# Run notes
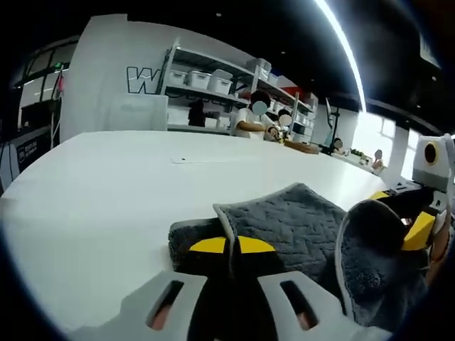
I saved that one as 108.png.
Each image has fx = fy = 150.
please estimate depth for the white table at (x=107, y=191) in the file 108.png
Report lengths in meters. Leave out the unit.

0.171

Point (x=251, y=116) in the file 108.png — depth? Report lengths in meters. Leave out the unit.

1.650

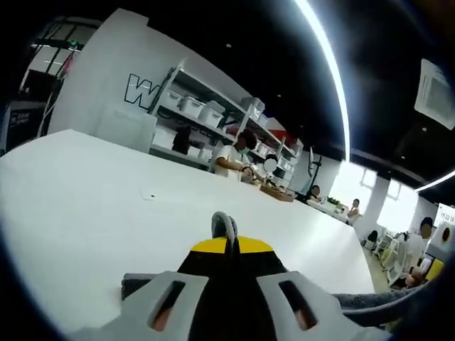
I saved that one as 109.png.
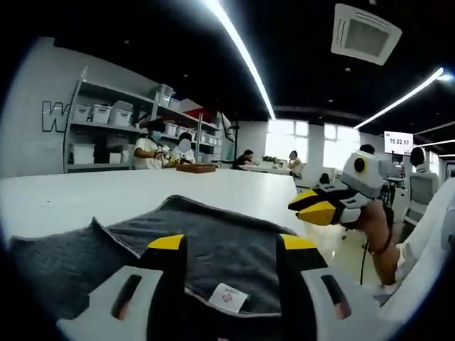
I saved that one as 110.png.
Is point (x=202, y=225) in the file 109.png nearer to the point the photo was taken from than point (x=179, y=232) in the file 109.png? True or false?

false

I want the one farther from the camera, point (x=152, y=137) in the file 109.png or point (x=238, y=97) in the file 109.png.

point (x=238, y=97) in the file 109.png

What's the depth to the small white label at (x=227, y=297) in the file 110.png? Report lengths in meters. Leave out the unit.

0.098

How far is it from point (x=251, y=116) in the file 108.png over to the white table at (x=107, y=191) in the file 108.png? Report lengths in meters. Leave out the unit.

1.680

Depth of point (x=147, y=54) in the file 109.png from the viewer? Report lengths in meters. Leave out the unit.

1.612

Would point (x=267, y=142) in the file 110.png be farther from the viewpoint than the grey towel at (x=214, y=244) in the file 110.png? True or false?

true

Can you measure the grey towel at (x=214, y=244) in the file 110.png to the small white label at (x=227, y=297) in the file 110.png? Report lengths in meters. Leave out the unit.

0.130

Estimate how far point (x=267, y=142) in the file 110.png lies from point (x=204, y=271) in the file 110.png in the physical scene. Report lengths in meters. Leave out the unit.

5.389

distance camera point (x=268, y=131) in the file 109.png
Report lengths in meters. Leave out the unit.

3.164

